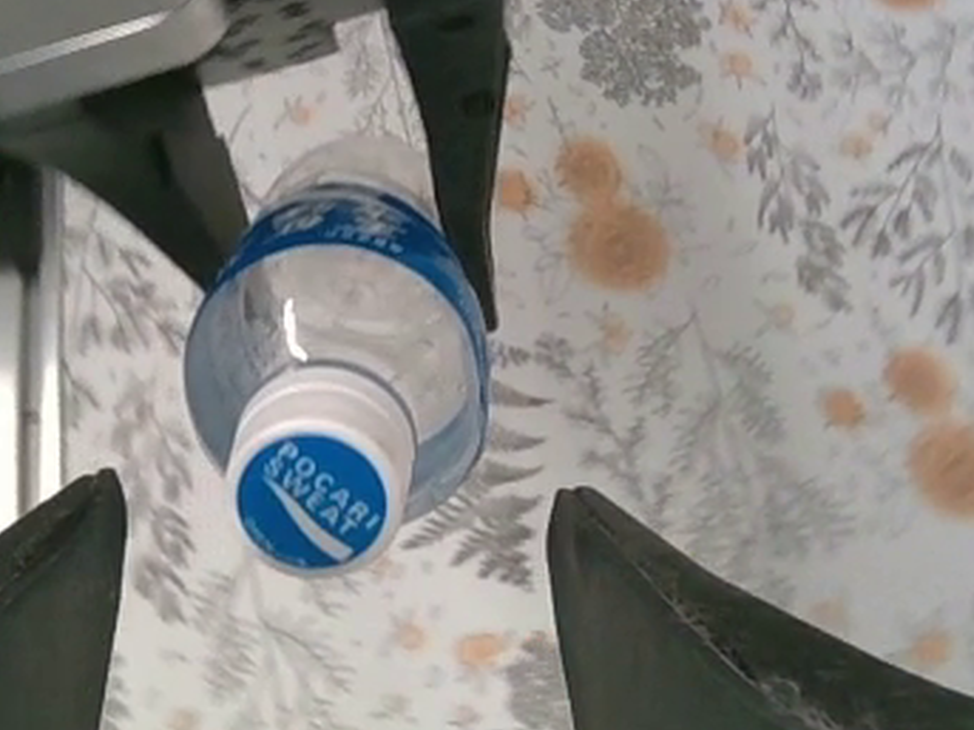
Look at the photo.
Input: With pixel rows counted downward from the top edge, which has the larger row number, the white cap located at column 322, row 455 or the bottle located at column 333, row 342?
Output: The white cap
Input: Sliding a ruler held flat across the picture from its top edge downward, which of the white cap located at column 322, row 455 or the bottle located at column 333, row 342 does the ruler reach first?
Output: The bottle
